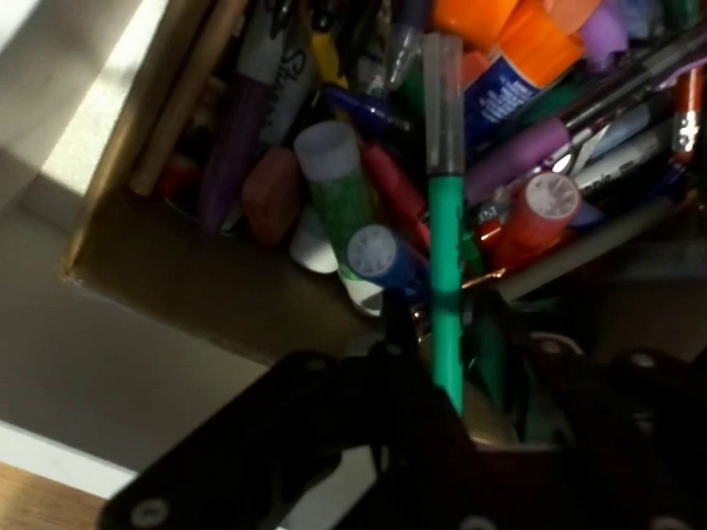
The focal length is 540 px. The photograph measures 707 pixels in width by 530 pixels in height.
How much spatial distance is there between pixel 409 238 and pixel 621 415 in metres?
0.106

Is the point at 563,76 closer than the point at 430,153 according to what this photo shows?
No

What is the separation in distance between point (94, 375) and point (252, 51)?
0.115 meters

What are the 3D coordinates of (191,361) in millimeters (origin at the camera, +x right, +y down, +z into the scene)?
(-65, 39, 215)

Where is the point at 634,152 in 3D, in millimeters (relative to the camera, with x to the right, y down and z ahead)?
(113, -45, 220)

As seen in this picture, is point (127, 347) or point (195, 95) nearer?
point (195, 95)

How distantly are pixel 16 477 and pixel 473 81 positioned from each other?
30.64 inches

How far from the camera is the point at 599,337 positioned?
0.224m

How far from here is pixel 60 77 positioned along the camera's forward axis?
0.510 ft

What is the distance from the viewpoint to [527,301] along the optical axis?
8.49 inches

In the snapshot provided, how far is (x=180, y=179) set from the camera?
0.176m

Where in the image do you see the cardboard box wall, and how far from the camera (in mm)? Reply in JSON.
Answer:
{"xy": [111, 162], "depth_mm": 127}

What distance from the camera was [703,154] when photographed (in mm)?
201

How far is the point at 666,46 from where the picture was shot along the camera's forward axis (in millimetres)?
176

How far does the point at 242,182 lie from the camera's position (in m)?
0.174

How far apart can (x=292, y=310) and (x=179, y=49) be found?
8.9 cm

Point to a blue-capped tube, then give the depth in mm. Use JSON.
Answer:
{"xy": [376, 253], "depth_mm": 167}

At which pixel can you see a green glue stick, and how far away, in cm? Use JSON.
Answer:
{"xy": [339, 199], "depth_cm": 17.5}

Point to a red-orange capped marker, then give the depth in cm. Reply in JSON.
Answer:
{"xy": [542, 210], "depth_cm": 17.6}

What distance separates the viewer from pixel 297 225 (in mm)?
206

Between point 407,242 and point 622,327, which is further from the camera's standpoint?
point 622,327
